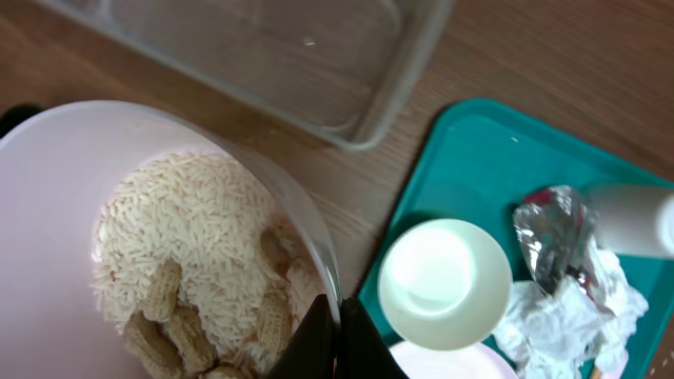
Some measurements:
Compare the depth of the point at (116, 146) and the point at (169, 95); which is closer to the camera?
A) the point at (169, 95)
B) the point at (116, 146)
B) the point at (116, 146)

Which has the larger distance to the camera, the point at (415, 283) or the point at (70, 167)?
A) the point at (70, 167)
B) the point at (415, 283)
B) the point at (415, 283)

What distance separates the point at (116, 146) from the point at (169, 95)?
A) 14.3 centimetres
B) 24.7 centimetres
B) 24.7 centimetres

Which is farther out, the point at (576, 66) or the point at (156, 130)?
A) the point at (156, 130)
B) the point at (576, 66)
B) the point at (576, 66)

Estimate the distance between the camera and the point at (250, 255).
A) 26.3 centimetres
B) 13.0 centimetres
B) 13.0 centimetres

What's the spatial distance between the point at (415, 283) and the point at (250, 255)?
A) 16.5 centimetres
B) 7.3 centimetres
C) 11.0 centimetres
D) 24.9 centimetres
D) 24.9 centimetres

